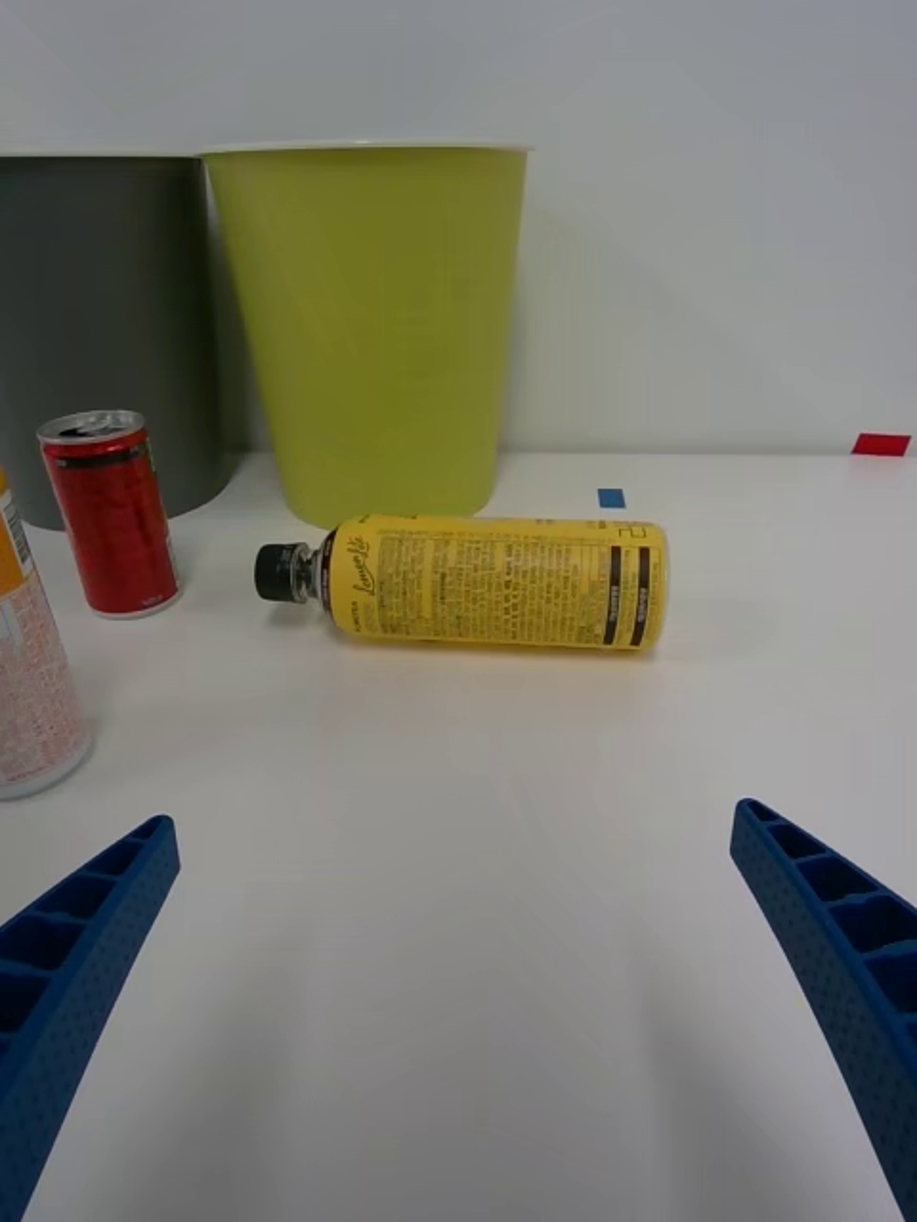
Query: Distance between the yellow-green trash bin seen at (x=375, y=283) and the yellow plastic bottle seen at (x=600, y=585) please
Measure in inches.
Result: Around 8.6 inches.
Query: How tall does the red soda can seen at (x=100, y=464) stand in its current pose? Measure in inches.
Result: Around 4.0 inches.
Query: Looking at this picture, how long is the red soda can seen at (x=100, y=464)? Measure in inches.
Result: Around 4.4 inches.
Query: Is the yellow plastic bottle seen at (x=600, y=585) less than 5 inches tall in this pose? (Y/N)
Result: Y.
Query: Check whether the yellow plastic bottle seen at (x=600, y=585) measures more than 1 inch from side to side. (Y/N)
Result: Y.
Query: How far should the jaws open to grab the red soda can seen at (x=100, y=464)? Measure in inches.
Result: Around 2.0 inches.
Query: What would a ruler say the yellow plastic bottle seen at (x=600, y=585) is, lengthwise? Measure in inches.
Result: Around 8.1 inches.
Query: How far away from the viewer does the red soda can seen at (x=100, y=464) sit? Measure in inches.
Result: Around 14.9 inches.
